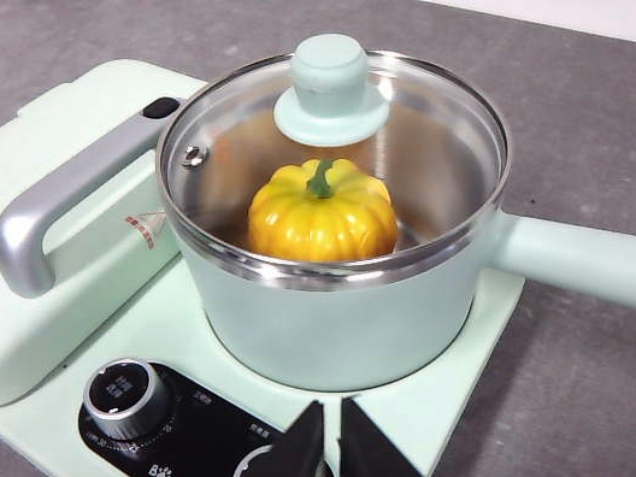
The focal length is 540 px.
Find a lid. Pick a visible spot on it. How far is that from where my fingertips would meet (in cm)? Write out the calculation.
Where the fingertips would meet: pixel (334, 417), depth ~ 12.3 cm
Lid: pixel (439, 151), depth ~ 27.9 cm
Ahead = object depth - fingertip depth = 27.9 - 12.3 = 15.6 cm
Right of the fingertips ~ 5.5 cm
Down from the fingertips ~ -10.0 cm
Total distance = sqrt(ahead**2 + right**2 + down**2) = sqrt(15.6**2 + 5.5**2 + (-10.0)**2) = 19.3 cm
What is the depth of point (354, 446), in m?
0.097
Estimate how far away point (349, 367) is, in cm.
25.0
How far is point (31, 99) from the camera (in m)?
0.564
